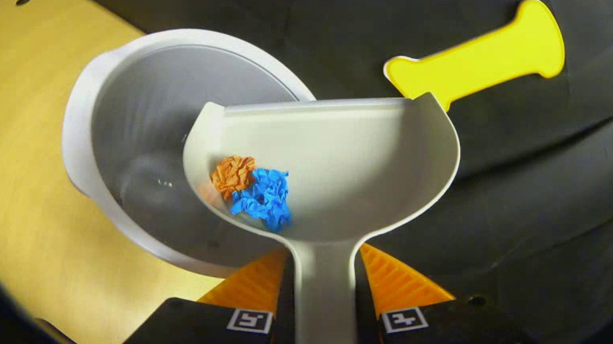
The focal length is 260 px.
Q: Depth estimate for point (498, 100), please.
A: Estimated at 30.6 cm.
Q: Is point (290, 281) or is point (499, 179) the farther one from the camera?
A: Point (499, 179) is the farther one.
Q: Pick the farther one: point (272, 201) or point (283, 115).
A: I think point (283, 115).
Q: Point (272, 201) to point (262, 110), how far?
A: I'd say 8.1 cm.
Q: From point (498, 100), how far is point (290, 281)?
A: I get 41.1 cm.
